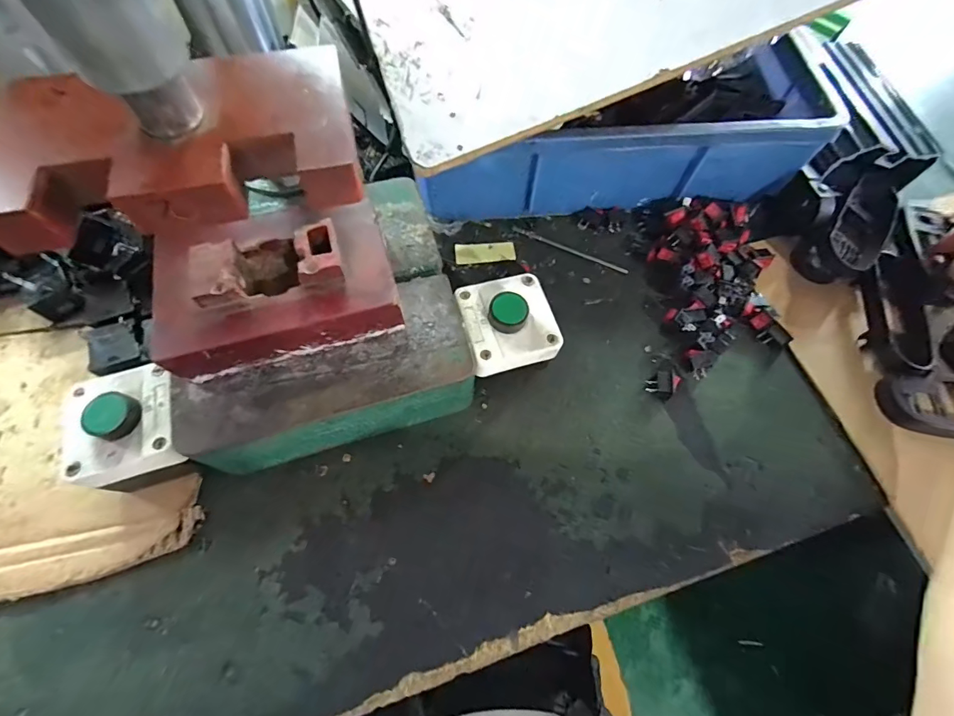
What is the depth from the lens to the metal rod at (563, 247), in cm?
40.7
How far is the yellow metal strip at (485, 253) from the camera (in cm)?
40.3
